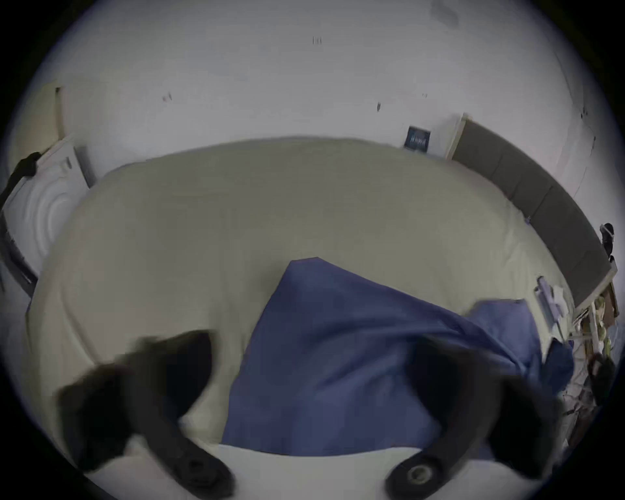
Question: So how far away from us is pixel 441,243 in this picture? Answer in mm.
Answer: 311 mm from the camera.

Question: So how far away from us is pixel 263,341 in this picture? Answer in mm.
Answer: 158 mm from the camera.

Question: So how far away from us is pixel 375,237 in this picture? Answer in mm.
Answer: 298 mm from the camera.

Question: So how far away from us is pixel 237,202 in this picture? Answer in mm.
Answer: 330 mm from the camera.

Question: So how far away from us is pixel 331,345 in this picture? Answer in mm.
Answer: 153 mm from the camera.

